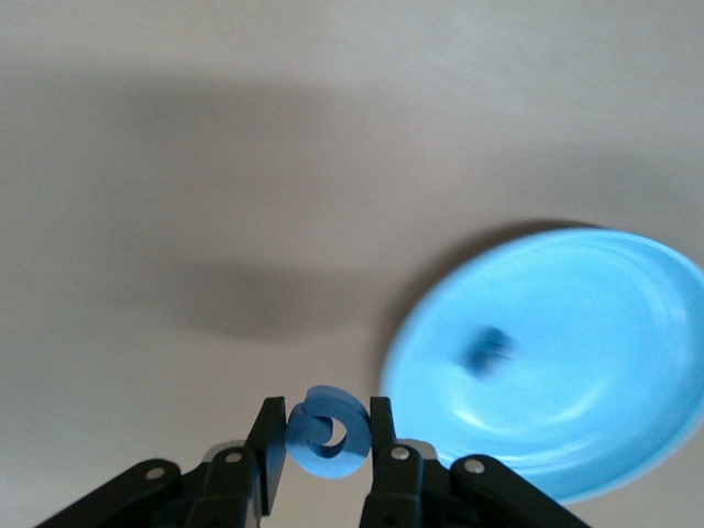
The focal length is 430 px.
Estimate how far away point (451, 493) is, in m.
0.11
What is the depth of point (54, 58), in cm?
19.2
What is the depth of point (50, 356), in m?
0.25
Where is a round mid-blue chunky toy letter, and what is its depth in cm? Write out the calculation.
Pixel: (328, 435)
Edges: (315, 475), (343, 391)
Size in pixels = √((343 − 315)² + (475 − 391)²) = 89 px
True size ≈ 3.1 cm
Distance from the camera = focal length × true size ÷ size in pixels = 430 × 3.1 ÷ 89 = 15.0 cm
